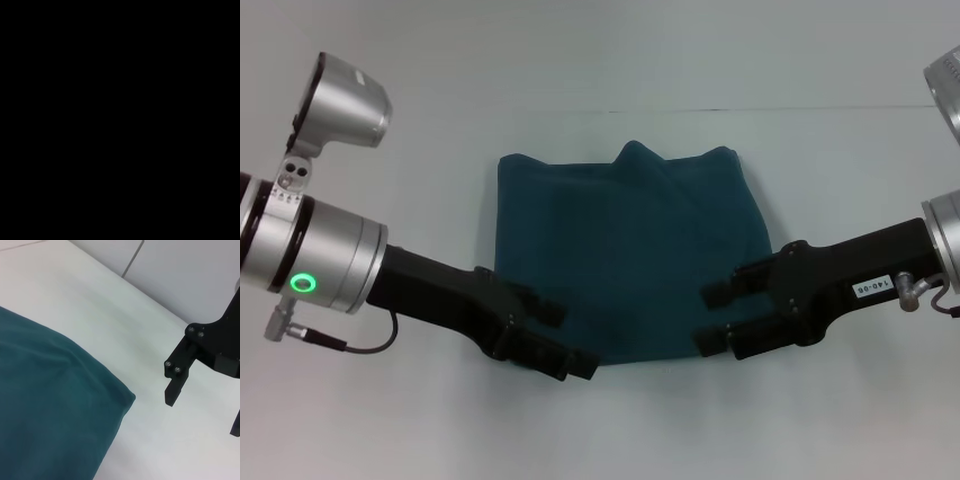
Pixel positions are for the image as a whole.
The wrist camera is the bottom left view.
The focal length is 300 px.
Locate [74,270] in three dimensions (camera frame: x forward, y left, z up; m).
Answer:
(0.653, 0.097, 0.192)

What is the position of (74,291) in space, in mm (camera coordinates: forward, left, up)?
(583, 87, 132)

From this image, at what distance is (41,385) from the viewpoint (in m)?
0.356

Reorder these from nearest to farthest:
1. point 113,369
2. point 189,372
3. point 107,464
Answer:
point 107,464 → point 113,369 → point 189,372

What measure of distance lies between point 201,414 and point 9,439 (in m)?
0.312

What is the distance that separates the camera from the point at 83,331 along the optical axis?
1.627 ft

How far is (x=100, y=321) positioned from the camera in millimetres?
547

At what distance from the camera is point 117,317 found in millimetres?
592

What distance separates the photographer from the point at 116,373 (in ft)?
1.500

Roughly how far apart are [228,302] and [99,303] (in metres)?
0.311

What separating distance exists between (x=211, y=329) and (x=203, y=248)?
19.59 inches

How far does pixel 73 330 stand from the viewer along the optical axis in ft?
1.584

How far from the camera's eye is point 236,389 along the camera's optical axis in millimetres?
623

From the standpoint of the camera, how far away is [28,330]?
15.92 inches

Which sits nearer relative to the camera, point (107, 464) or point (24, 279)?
point (107, 464)

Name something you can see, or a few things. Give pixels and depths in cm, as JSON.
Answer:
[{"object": "shirt", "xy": [28, 405], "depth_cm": 32.6}]

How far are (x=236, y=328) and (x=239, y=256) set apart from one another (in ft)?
1.579

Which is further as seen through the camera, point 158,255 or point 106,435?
point 158,255
